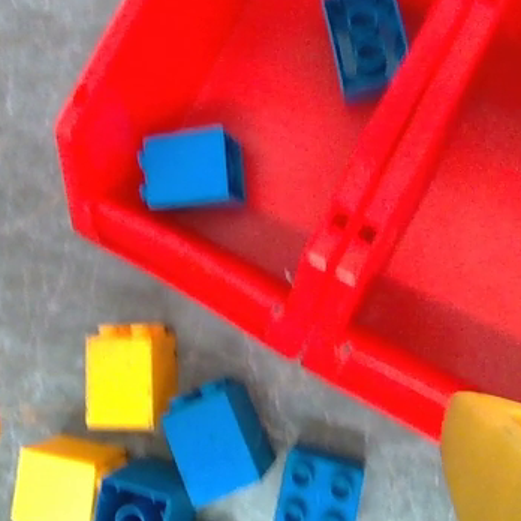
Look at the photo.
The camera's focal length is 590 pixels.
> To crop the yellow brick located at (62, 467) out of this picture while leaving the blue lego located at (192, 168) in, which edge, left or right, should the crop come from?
Left.
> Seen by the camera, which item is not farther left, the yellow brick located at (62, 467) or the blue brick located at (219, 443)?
The blue brick.
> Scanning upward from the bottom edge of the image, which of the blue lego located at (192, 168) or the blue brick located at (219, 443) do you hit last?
The blue lego.
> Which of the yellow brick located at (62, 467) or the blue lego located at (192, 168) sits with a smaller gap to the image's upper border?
The blue lego.
